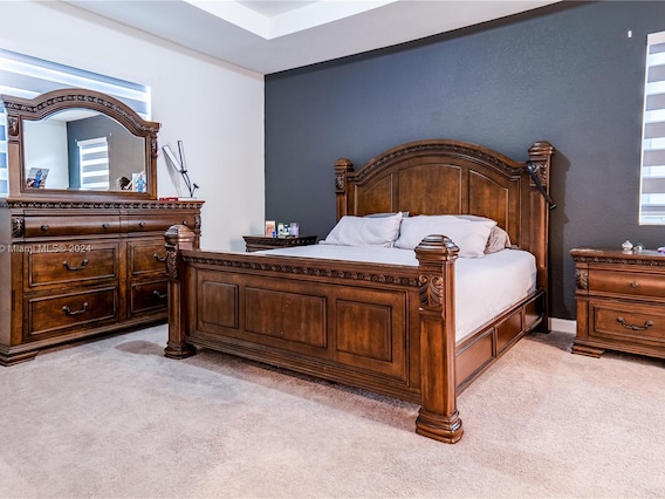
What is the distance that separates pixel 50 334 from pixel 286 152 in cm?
312

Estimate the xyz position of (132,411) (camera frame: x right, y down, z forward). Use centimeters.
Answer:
(-96, 78, 219)

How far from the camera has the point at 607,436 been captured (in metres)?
1.99

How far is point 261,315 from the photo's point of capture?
2.65 meters

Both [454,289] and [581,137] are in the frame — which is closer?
[454,289]

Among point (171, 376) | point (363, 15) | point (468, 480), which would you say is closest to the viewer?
point (468, 480)

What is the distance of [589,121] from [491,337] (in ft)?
6.77

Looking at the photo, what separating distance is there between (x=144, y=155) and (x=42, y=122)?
87 centimetres

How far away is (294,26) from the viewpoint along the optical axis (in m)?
4.13

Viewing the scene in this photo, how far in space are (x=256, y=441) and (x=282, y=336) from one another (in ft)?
2.34

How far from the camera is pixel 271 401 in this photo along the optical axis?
91.3 inches

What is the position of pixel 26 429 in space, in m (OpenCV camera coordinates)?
(-1.35, 0.79, 1.99)

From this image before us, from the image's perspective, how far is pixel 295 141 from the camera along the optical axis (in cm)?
523

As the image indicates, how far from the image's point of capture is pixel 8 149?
10.3 feet

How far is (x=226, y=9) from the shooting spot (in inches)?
152

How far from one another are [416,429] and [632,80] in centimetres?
300

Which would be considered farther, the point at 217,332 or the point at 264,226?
the point at 264,226

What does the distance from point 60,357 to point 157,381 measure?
0.92 m

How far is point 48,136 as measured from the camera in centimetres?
338

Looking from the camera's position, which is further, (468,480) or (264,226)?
(264,226)

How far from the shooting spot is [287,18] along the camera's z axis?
4.16m

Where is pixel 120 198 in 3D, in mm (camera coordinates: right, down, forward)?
(-1775, -425, 3796)

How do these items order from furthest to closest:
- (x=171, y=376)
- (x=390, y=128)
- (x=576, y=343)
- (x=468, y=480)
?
(x=390, y=128), (x=576, y=343), (x=171, y=376), (x=468, y=480)
